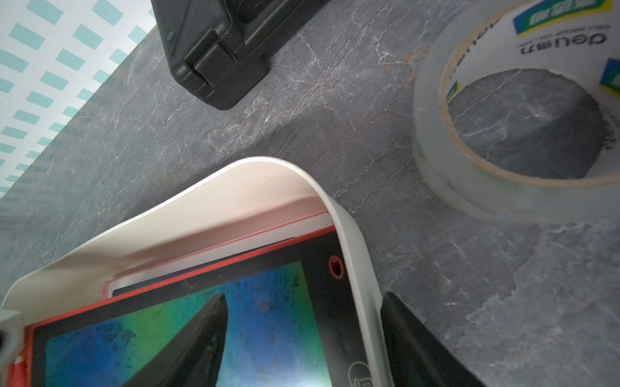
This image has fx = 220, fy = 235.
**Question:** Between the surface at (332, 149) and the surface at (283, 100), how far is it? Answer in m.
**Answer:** It's about 0.073 metres.

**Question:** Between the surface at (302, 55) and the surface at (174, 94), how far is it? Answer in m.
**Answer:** It's about 0.192 metres.

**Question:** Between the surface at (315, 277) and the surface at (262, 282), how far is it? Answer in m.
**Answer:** It's about 0.036 metres.

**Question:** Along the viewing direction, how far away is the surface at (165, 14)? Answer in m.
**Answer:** That's 0.206 metres.

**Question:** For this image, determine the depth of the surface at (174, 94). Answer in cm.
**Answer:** Roughly 29.2 centimetres.

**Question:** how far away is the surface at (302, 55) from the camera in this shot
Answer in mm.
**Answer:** 208 millimetres, roughly.

